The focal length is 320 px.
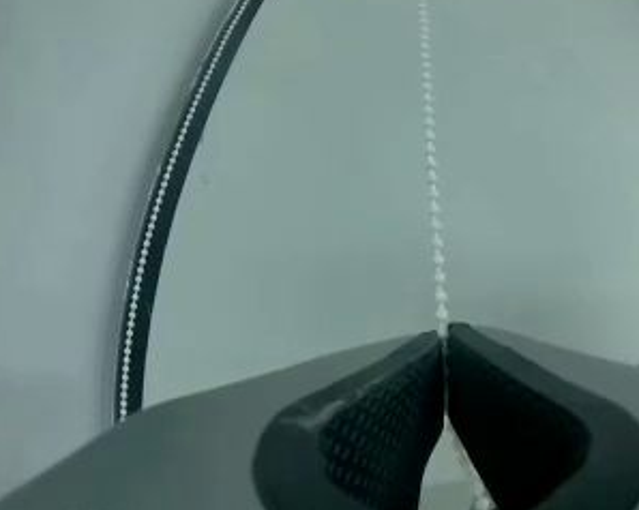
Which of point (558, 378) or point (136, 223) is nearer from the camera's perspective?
point (558, 378)

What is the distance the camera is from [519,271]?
0.26 metres

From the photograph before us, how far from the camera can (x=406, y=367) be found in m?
0.09

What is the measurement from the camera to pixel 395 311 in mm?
247

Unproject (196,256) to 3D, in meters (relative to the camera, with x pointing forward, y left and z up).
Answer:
(0.237, 0.085, -0.003)

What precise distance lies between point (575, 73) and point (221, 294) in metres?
0.47

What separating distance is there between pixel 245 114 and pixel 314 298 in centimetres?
14.8

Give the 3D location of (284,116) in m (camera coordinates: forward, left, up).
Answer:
(0.246, 0.032, 0.106)

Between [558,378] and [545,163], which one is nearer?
[558,378]

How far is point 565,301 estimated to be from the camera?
0.858 feet

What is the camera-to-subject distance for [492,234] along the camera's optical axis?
258mm

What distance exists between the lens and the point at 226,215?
24.0 centimetres

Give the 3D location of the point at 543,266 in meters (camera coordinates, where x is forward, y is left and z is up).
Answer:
(0.261, -0.207, -0.021)

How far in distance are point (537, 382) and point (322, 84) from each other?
25.9cm

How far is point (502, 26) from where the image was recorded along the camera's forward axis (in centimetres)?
27.5

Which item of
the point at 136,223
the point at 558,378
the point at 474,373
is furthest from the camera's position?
the point at 136,223

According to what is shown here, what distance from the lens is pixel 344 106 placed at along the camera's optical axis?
251mm

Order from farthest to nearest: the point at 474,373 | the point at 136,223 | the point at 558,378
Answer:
the point at 136,223 → the point at 474,373 → the point at 558,378

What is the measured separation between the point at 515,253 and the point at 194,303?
26.2cm

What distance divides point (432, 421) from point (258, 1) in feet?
1.09

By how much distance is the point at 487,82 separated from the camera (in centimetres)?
26.7

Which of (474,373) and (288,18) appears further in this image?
(288,18)

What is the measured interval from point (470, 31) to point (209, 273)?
346 millimetres
